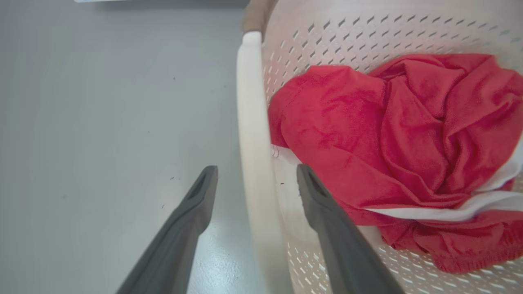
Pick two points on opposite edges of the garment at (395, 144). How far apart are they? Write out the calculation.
Real span ~ 18.7 cm
Endpoints: (395, 59), (395, 248)
Apparent span = 248 - 59 = 189 px
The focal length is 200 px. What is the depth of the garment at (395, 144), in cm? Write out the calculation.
Distance from the camera = focal length * real span / apparent span = 200 * 18.7 / 189 = 19.8 cm
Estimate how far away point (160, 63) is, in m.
0.242
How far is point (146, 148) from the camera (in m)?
0.228
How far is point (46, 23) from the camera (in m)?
0.247
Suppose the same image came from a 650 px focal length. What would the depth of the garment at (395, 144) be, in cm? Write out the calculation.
Distance from the camera = focal length * real span / apparent span = 650 * 18.7 / 189 = 64.3 cm
